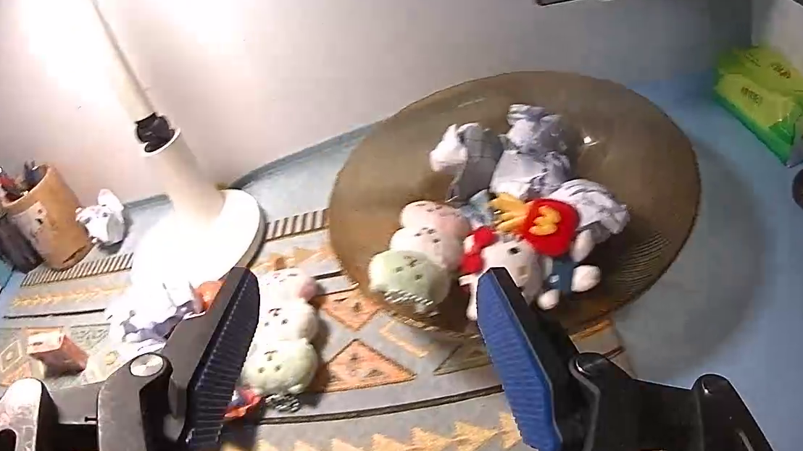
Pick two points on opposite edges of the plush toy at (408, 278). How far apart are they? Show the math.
Actual size ~ 5.5 cm
Edge pixels: (369, 262), (447, 294)
Apparent size = sqrt((447 - 369)**2 + (294 - 262)**2) = 84 px
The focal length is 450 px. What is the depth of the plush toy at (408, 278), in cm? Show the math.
Depth = focal length * actual size / apparent size = 450 * 5.5 / 84 = 29.5 cm
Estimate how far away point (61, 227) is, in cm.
47.8
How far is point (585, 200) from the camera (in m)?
0.279
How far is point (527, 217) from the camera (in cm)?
28.1
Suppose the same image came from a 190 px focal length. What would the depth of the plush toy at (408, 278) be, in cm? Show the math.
Depth = focal length * actual size / apparent size = 190 * 5.5 / 84 = 12.4 cm
